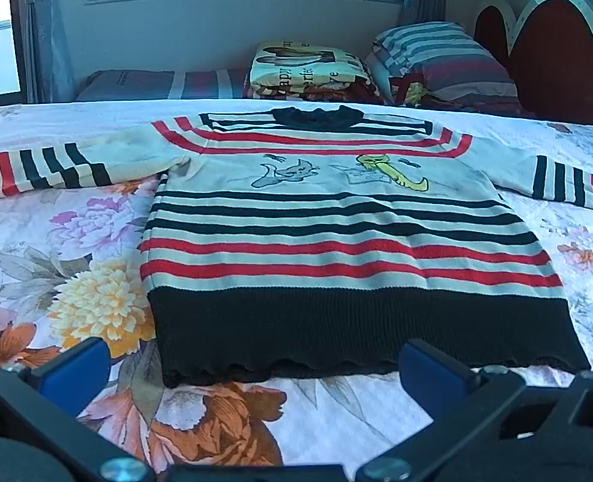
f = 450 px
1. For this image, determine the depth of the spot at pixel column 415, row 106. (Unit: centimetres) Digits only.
155.3
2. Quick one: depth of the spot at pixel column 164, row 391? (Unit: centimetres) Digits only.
29.0
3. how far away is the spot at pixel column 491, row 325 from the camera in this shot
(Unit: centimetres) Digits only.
36.5
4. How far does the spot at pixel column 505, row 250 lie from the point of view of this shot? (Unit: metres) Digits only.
0.461
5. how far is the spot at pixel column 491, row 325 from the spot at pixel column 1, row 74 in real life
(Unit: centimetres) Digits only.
373.5
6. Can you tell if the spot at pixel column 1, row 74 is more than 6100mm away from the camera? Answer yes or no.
No.
